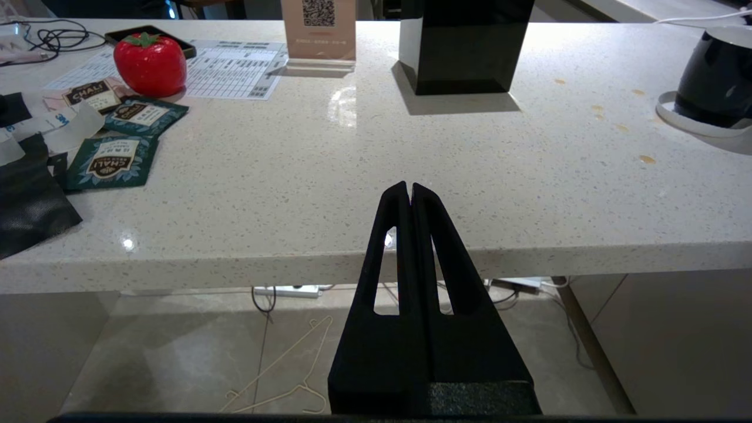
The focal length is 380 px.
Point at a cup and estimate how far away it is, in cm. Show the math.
Position in the image: (714, 82)
Endpoints: (713, 27), (713, 125)
Span in the image = 125 − 27 = 98 px
Actual span ≈ 11.0 cm
Depth = focal length × actual span ÷ span in the image = 380 × 11.0 ÷ 98 = 42.7 cm
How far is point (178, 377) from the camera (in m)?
1.11
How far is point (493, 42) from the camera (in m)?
0.48
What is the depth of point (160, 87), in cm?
47.2
